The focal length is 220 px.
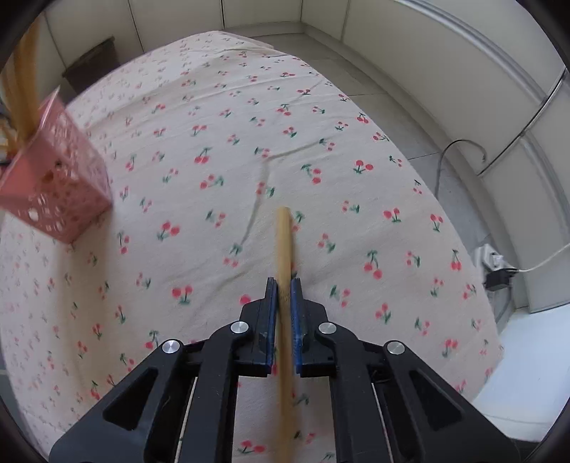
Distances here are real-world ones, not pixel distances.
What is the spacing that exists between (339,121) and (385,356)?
190 mm

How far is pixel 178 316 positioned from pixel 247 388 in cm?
6.0

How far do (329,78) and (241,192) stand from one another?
0.749m

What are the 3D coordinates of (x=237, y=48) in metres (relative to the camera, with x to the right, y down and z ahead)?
(-0.070, -0.268, 0.230)

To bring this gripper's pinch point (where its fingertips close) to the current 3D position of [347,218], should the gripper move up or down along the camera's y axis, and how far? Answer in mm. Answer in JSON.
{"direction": "up", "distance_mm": 44}

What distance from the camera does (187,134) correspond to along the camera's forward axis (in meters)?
0.170

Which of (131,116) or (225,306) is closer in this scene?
(225,306)

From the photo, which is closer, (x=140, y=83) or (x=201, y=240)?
(x=201, y=240)

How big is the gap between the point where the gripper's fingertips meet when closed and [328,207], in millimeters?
62

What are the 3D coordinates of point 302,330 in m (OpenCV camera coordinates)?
(0.007, 0.038, 0.079)

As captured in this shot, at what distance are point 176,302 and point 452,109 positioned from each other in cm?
69.9

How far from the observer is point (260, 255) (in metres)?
0.134

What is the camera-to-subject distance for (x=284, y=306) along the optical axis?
12.1 centimetres

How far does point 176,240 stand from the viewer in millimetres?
135

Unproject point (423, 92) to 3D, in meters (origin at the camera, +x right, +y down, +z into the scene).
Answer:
(0.413, -0.420, 0.458)

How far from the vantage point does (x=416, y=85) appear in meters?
0.466

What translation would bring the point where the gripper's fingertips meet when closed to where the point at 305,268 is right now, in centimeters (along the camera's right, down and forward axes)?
(1.2, -1.3, 0.2)

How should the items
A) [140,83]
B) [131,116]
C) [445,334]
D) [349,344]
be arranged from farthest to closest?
[140,83], [131,116], [445,334], [349,344]

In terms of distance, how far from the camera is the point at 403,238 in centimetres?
14.1

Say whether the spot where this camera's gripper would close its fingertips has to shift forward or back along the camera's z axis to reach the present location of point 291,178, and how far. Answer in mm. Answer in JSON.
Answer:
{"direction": "forward", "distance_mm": 24}

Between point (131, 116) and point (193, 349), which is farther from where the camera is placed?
point (131, 116)

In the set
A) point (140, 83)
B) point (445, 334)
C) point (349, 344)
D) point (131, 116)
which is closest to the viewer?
point (349, 344)

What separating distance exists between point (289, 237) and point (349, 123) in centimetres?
12.7

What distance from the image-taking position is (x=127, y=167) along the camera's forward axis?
0.514 feet

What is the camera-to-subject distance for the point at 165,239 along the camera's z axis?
0.135m

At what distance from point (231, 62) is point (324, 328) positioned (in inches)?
12.26

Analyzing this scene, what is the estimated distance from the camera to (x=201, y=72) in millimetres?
204
